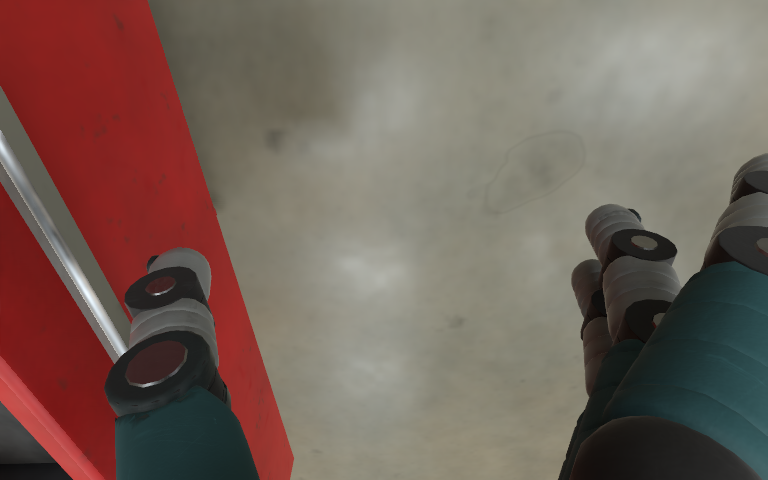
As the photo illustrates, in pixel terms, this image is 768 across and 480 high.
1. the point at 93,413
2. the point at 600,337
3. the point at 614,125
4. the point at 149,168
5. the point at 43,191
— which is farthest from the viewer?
the point at 614,125

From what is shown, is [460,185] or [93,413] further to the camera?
[460,185]

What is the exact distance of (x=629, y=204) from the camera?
1.196 metres

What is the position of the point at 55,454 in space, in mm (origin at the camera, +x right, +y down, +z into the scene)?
(-157, 103, 190)

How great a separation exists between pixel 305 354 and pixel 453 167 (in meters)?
0.936

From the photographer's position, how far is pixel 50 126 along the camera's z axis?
0.184 metres

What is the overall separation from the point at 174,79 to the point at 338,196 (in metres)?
0.516

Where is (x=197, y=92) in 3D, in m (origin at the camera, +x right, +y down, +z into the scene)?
(-0.482, -0.381, 1.024)

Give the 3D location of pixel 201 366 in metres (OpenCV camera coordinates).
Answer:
(-0.043, 0.030, 0.093)

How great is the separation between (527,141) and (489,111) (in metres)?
0.142

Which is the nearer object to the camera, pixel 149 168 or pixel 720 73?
pixel 149 168

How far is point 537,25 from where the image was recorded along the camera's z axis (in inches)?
36.95

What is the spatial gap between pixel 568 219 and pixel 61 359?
4.170ft

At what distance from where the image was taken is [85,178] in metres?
0.203

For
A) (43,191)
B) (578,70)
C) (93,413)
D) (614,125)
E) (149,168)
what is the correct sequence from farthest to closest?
(614,125) → (578,70) → (149,168) → (93,413) → (43,191)

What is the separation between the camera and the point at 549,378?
1635mm

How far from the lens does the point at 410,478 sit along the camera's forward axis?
6.815ft

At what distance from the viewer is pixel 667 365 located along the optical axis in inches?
1.97

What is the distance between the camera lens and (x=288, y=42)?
960 millimetres

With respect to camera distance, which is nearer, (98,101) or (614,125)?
(98,101)

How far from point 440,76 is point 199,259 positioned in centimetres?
98.0

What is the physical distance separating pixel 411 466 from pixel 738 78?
2.005 meters

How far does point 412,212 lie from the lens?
1214mm
